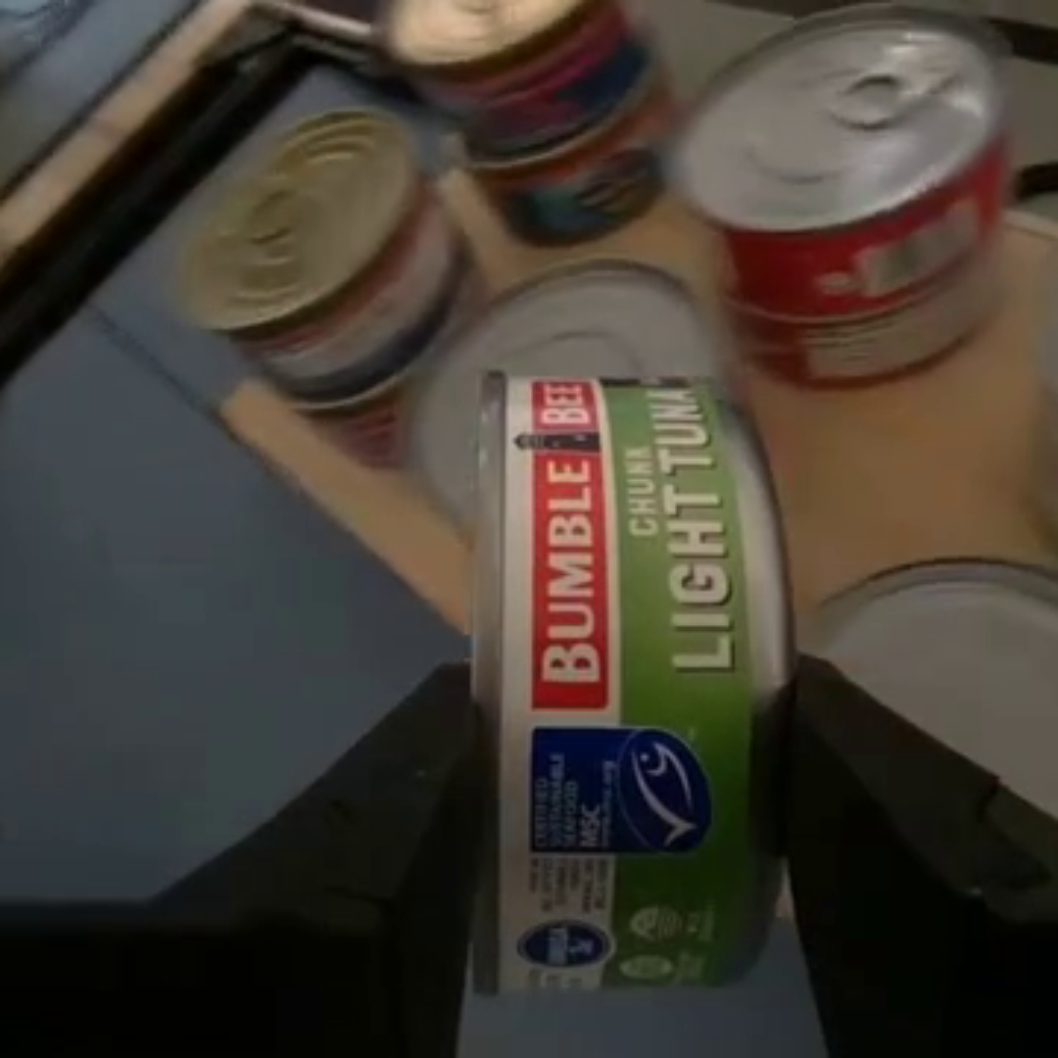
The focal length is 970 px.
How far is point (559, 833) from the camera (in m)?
0.094
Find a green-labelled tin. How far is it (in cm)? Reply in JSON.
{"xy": [627, 692], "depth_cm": 9.4}
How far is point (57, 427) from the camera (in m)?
0.512
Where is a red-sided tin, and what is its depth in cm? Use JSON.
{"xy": [862, 189], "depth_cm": 22.4}
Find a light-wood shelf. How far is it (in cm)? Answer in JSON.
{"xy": [953, 474], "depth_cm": 25.1}
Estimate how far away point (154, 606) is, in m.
0.418
